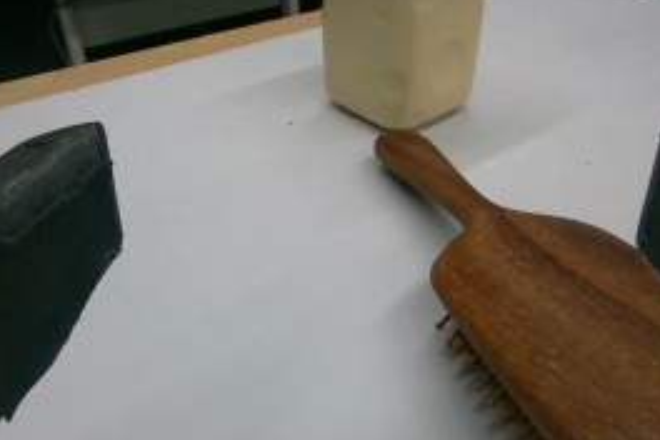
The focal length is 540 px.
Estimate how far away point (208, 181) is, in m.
0.309
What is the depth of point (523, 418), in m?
0.189
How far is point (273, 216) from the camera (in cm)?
28.3
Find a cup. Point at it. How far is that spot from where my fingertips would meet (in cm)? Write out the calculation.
Where the fingertips would meet: at (366, 141), depth ≈ 10.8 cm
Cup: at (403, 21), depth ≈ 30.5 cm
Ahead = object depth - fingertip depth = 30.5 - 10.8 = 19.7 cm
Right of the fingertips ≈ 3.0 cm
Down from the fingertips ≈ -7.6 cm
Distance = sqrt(ahead^2 + right^2 + down^2) = sqrt(19.7^2 + 3.0^2 + (-7.6)^2) = 21.3 cm
